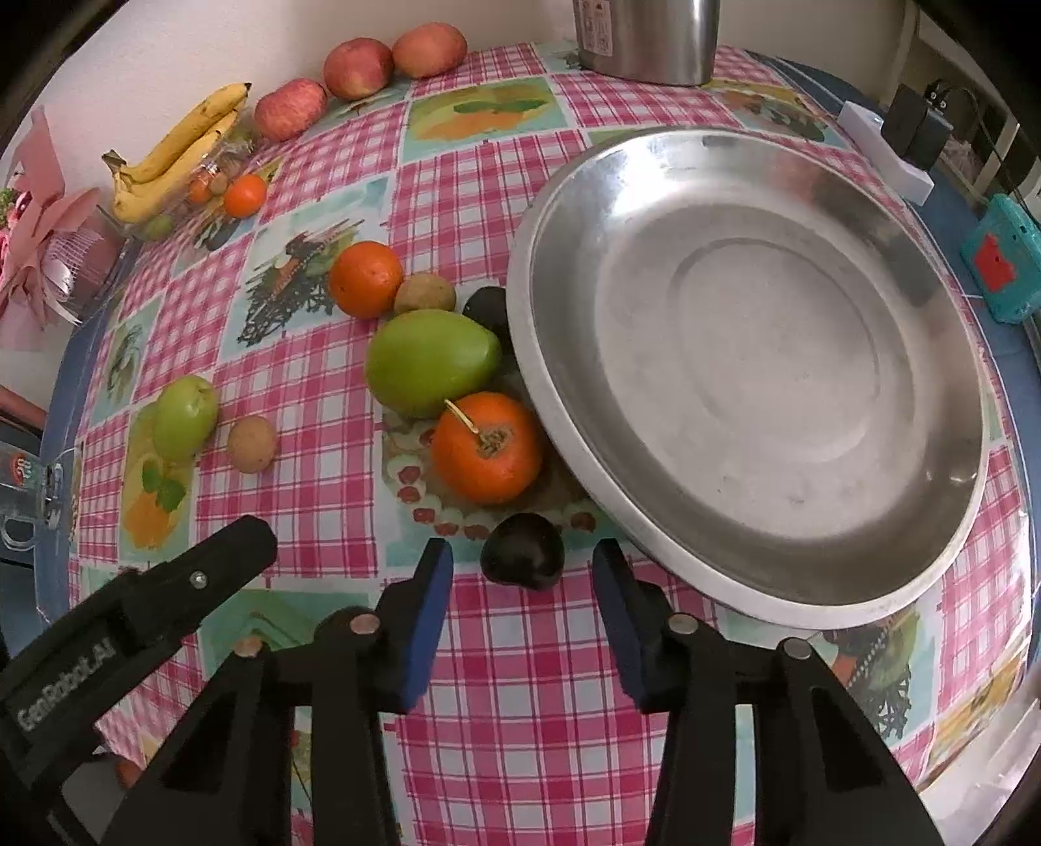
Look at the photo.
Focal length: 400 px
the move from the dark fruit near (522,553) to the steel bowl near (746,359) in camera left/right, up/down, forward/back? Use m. 0.09 meters to the right; 0.07 meters up; 0.02 meters forward
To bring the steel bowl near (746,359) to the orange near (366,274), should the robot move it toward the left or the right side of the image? left
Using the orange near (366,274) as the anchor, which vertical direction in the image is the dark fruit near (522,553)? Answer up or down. down
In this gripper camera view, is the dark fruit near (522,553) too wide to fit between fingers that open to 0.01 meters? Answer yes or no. yes
